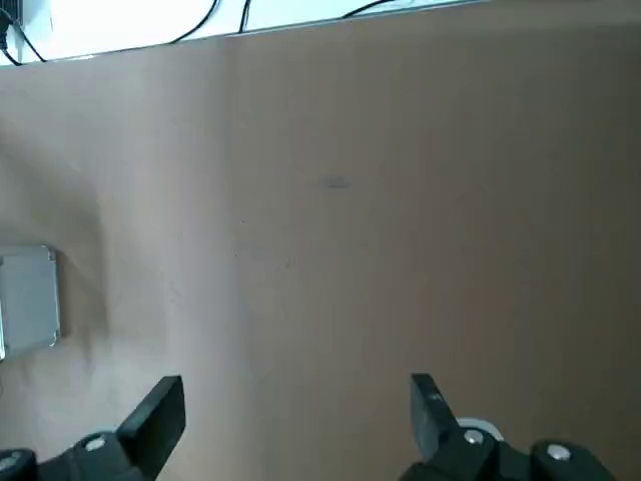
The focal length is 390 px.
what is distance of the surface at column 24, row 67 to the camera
About 0.637 m from the camera.
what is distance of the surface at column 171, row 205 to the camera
About 0.631 m from the camera.
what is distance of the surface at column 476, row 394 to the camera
About 0.618 m from the camera.
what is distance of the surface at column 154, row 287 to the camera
About 0.632 m from the camera.
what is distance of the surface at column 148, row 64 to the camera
About 0.629 m from the camera.
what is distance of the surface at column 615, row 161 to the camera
About 0.608 m from the camera.
